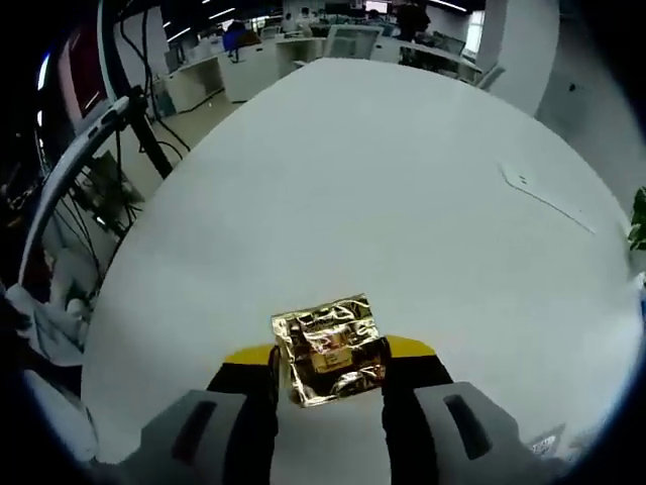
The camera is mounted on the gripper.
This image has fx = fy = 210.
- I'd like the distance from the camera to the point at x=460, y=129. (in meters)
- 0.284 metres, roughly.
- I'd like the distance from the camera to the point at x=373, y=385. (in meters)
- 0.102 metres, roughly.
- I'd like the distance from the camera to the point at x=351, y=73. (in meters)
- 0.456 metres, roughly.
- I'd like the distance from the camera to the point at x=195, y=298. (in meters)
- 0.157 metres, roughly.
